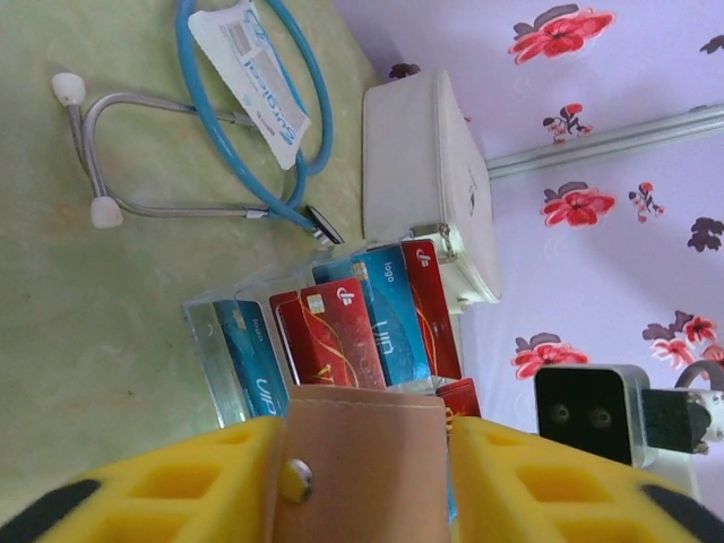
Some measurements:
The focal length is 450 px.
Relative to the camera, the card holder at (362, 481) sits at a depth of 8.8 cm.
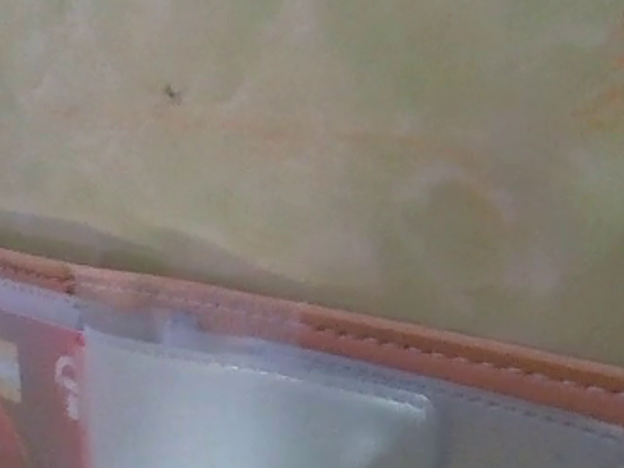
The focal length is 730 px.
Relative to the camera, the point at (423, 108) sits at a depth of 8.7 cm.
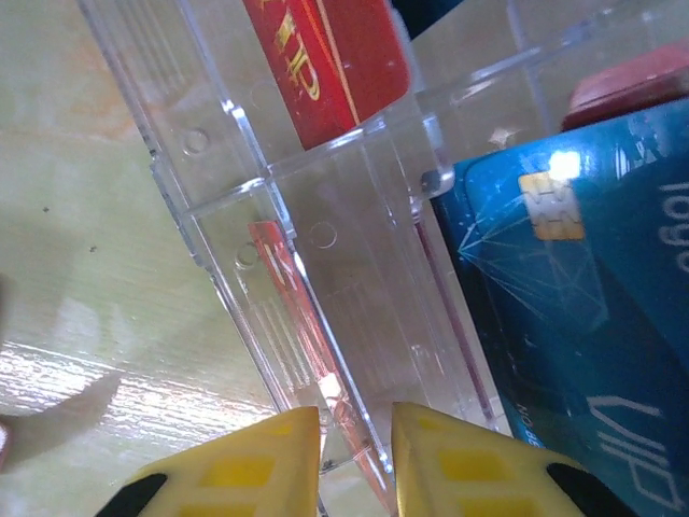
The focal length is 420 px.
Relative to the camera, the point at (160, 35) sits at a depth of 11.8 cm.
